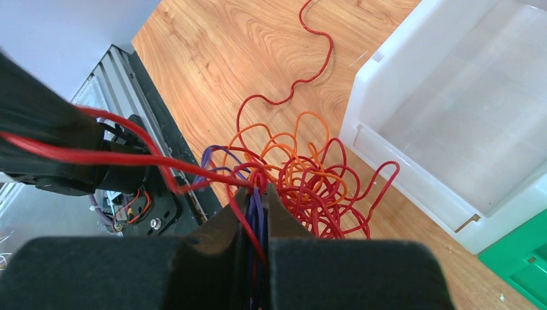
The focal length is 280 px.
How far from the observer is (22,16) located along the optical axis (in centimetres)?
44.5

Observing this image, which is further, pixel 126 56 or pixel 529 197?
pixel 126 56

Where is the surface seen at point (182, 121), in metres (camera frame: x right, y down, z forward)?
(-0.125, -0.046, 0.386)

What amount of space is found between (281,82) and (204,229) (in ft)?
0.839

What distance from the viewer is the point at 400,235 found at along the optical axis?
221 millimetres

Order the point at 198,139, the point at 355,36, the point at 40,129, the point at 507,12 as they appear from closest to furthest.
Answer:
the point at 40,129, the point at 507,12, the point at 355,36, the point at 198,139

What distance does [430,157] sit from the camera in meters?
0.222

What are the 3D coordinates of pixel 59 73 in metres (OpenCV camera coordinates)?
(-0.412, -0.157, 0.532)

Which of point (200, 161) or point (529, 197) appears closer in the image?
point (529, 197)

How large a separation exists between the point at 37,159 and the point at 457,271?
1.197 feet

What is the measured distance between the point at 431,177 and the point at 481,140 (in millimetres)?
64

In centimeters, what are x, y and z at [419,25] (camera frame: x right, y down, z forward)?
(9.2, -8.2, 17.5)

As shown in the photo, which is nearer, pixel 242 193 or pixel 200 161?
pixel 242 193

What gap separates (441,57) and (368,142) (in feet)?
0.327

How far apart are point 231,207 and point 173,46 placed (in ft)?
1.357

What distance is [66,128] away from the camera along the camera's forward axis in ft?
0.236

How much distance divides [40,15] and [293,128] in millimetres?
482

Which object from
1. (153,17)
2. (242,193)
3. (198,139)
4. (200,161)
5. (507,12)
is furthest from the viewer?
(153,17)

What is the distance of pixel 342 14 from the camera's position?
29.7 centimetres

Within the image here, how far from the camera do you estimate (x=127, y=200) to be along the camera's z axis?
0.397 m

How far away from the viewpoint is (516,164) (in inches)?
7.66

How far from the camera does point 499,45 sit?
0.216 meters

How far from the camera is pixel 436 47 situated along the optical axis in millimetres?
209
